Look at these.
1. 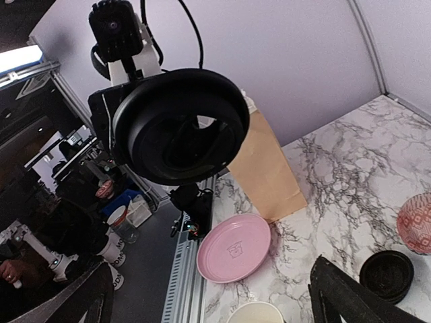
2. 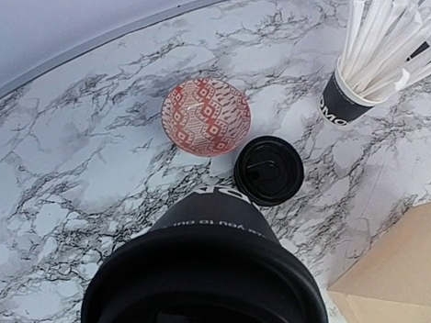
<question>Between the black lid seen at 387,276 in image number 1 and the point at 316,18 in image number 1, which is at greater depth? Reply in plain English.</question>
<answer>The point at 316,18 in image number 1 is further.</answer>
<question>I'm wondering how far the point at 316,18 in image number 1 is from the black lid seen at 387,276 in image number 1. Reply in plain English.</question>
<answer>roughly 0.729 m</answer>
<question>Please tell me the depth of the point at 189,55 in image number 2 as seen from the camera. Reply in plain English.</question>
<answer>Looks like 0.502 m.</answer>
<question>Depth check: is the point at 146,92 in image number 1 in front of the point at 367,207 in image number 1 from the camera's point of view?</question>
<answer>yes</answer>
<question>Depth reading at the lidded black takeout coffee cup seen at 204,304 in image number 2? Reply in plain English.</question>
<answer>Around 0.074 m.</answer>
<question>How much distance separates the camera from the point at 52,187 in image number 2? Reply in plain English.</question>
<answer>The point at 52,187 in image number 2 sits about 0.408 m away.</answer>
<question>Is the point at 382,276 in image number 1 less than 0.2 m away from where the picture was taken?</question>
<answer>no</answer>
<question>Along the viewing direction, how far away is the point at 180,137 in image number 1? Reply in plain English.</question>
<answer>It's 0.128 m away.</answer>
